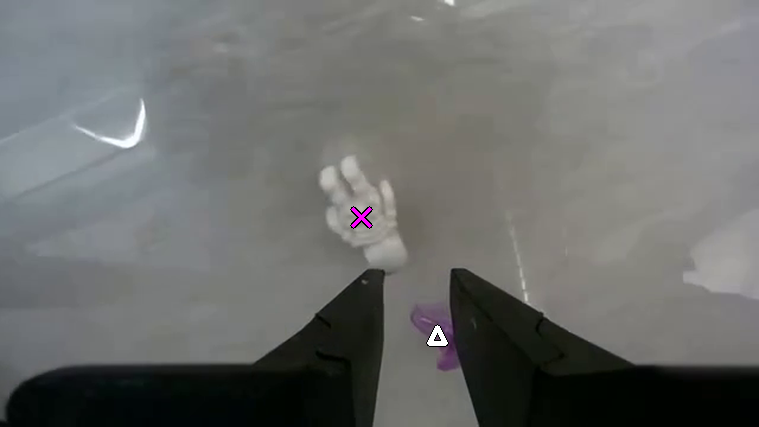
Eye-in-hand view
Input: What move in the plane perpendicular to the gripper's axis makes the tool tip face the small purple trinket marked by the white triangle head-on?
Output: 10 mm right and 34 mm down, then it's aligned.
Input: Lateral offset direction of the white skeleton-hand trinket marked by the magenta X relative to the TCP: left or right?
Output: Left, judging by the image.
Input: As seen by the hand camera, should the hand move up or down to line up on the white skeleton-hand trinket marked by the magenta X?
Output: Move the hand up.
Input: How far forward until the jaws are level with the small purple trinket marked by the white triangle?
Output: 23 mm ahead.
